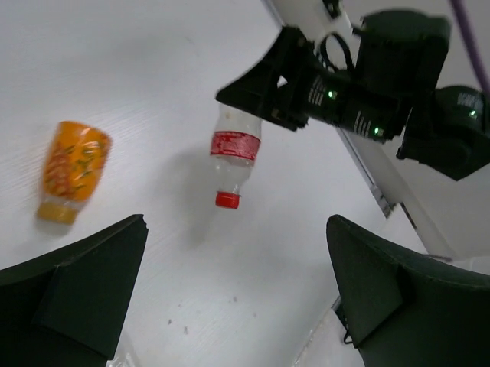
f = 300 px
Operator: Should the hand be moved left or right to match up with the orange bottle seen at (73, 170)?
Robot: left
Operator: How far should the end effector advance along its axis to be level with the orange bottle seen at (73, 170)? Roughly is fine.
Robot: 6 inches
